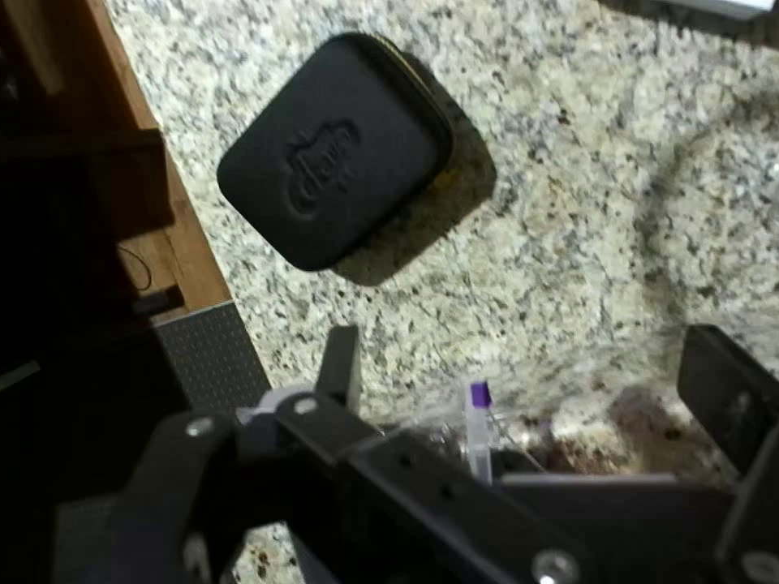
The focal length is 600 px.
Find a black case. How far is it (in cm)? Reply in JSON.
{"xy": [342, 148], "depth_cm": 39.4}
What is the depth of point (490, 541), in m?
0.074
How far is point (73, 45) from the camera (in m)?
1.400
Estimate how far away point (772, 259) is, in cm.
37.0
